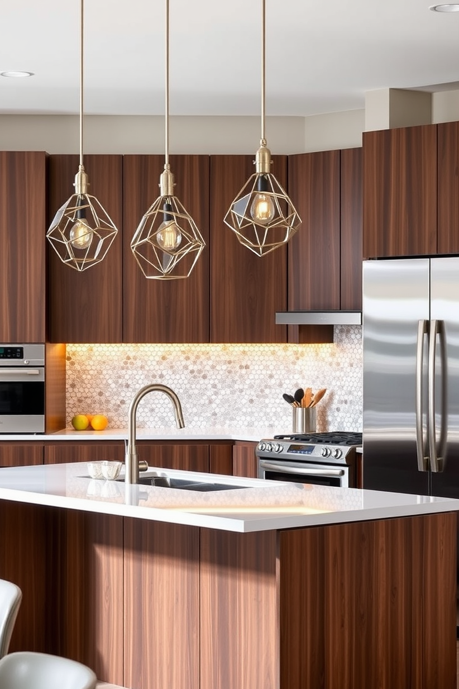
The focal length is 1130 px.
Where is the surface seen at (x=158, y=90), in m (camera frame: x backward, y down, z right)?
(-6.38, -1.44, -0.40)

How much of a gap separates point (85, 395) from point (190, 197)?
146 centimetres

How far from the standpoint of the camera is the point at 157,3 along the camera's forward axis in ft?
15.5

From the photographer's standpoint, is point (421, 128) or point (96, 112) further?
point (96, 112)

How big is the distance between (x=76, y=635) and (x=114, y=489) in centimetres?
99

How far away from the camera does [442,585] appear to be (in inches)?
166

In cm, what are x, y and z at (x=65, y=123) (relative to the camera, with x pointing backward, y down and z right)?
(-711, -139, -104)

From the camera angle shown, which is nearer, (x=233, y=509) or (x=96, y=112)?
(x=233, y=509)

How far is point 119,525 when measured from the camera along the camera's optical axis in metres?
4.74

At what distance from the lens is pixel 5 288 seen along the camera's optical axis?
6.66 m

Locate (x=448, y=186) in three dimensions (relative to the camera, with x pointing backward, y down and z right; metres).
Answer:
(-5.72, -0.80, 1.11)

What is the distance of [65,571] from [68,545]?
12 centimetres

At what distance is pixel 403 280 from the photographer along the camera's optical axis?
5.83 meters

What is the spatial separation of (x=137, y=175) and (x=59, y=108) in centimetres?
65

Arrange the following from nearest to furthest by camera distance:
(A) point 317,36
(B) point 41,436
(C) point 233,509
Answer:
(C) point 233,509 < (A) point 317,36 < (B) point 41,436

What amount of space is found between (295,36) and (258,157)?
1.90m

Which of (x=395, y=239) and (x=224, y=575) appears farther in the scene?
(x=395, y=239)

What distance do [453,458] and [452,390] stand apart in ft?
1.12

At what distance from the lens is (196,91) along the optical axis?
639cm

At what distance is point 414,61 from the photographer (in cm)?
574

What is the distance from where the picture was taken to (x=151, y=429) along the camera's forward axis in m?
7.10

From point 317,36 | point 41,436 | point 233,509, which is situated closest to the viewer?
point 233,509

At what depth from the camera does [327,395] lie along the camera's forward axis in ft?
22.9
